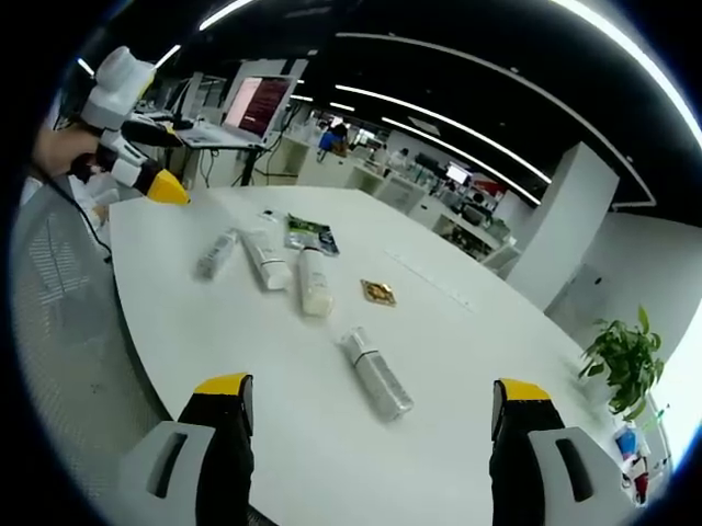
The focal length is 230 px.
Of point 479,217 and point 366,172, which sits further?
point 479,217

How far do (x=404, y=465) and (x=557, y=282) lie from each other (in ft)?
10.181

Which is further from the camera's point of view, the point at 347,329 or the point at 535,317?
the point at 535,317

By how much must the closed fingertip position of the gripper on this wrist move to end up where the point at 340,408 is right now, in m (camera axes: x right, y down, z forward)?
(-0.038, 0.088, 0.088)

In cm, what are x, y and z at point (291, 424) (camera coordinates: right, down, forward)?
(-7.0, 14.3, 17.7)

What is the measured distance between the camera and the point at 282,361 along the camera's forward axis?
0.769 feet

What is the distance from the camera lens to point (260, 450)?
0.141 metres

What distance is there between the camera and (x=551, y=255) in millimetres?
2161

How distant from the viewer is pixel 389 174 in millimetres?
1729

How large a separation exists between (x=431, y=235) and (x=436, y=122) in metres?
5.386

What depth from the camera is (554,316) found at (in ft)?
8.704

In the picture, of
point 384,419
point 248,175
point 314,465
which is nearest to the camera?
point 314,465

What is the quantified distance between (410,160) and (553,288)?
4738 millimetres

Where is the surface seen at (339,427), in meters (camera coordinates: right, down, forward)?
(-0.026, 0.156, 0.195)

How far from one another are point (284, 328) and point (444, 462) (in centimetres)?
26.0

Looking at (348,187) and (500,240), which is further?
(500,240)

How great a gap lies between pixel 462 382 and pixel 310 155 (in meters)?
3.252

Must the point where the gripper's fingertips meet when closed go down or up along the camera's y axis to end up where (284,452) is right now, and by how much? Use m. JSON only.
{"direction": "down", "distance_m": 0.103}

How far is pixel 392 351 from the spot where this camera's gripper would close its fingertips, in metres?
0.206

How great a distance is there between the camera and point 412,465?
18.0 centimetres

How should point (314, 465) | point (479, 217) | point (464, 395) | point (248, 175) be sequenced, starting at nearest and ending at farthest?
point (314, 465) < point (464, 395) < point (248, 175) < point (479, 217)

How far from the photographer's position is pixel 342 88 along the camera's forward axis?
14.581ft

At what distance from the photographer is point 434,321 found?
439 mm

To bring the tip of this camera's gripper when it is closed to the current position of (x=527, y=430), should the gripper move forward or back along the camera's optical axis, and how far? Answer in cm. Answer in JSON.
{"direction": "back", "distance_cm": 7.3}

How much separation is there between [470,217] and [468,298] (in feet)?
9.440

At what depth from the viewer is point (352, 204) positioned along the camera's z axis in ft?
3.004

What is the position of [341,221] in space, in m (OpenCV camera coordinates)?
(-0.072, -0.155, 0.684)
